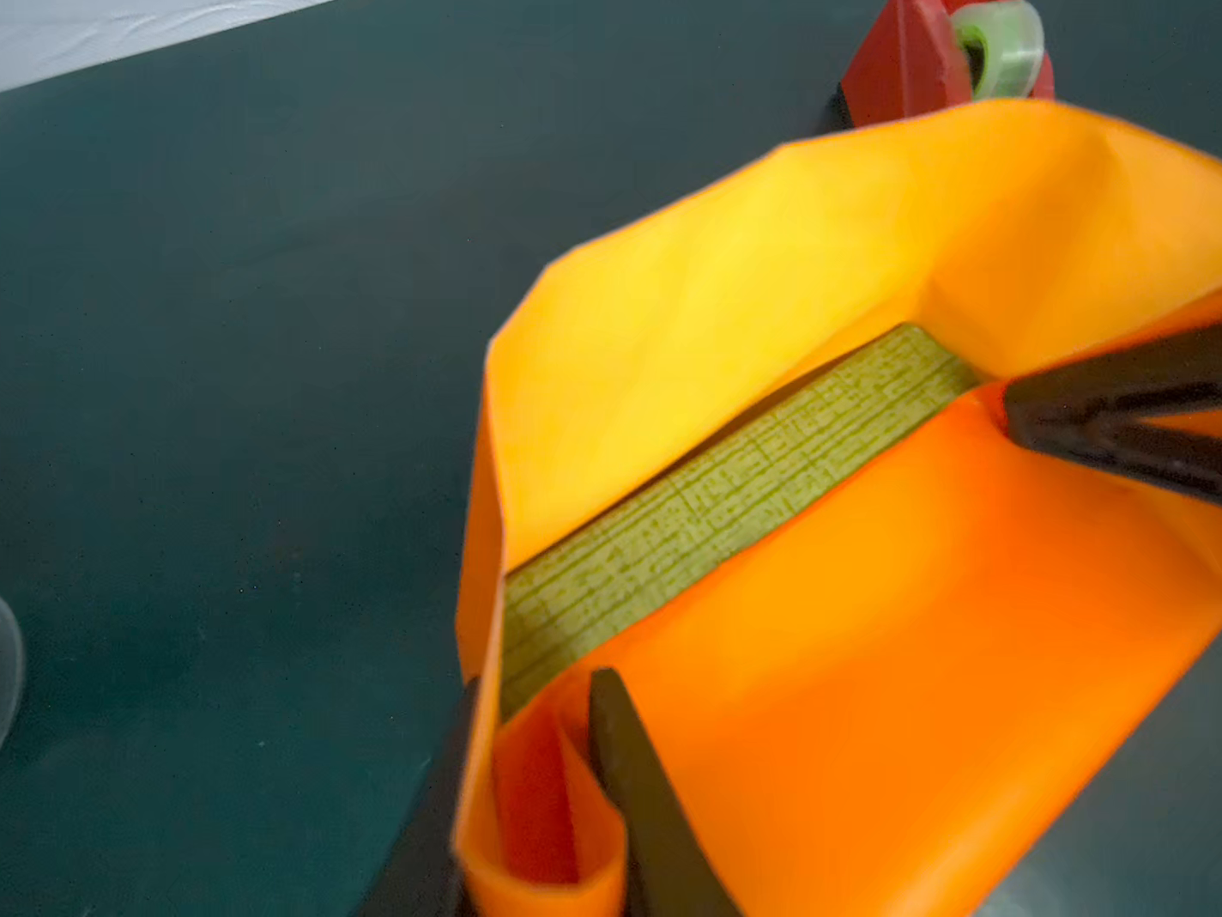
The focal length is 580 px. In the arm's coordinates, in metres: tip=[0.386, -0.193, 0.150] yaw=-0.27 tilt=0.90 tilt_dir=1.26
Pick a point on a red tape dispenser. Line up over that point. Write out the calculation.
Red tape dispenser: pixel (911, 56)
Spot straight below the gripper: (528, 693)
Error right in the image ≈ 0.190 m
Error up in the image ≈ 0.268 m
Image right, in the arm's axes = (cos(yaw), sin(yaw)) = (cos(-0.27), sin(-0.27)) = (0.964, -0.267)
Image up, in the arm's axes = (-sin(yaw), cos(yaw)) = (0.267, 0.964)
Move = error right × image right + error up × image up = 0.190 × (0.964, -0.267) + 0.268 × (0.267, 0.964) = (0.255, 0.208) m
Goal = tip + move = (0.386, -0.193) + (0.255, 0.208) = (0.641, 0.015) m
Distance to move = √(0.255² + 0.208²) = 0.329 m
Lined up before moving (within 0.02 m)? 0.329 ≥ 0.02, so no
